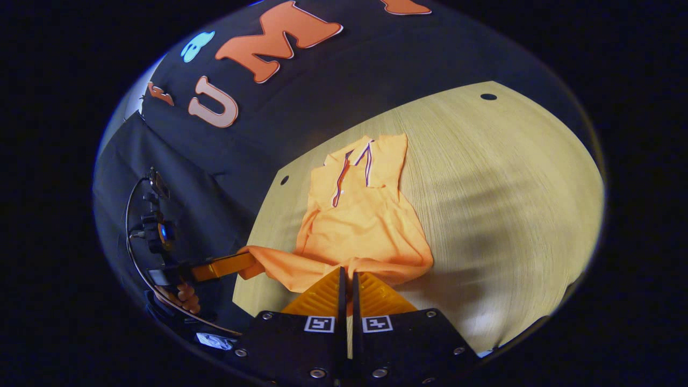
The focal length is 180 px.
Estimate how far from the lens the spot at pixel (352, 156) is. Answer in millimeters. Number only.
=> 457
the depth at the spot at pixel (216, 179), in millimeters? Number only.
=> 782
which is deeper the spot at pixel (472, 122) or the spot at pixel (287, 99)
=> spot at pixel (287, 99)
What is the distance between the camera and the spot at pixel (273, 224), in millimeters? Number only.
=> 520
